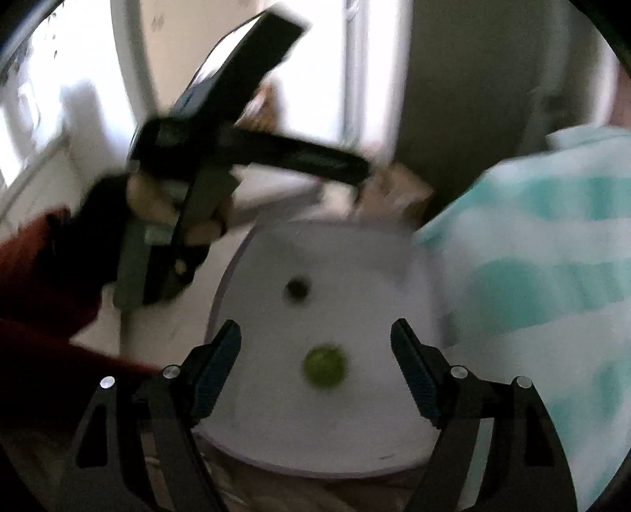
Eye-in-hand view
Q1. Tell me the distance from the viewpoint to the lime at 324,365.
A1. About 26.8 cm.

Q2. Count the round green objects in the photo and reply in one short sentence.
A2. There is one round green object.

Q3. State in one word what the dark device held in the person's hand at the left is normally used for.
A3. Gripping

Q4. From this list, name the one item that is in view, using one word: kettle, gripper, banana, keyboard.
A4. Gripper

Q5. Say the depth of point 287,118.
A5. About 145.2 cm.

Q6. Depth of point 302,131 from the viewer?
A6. It's about 142.9 cm away.

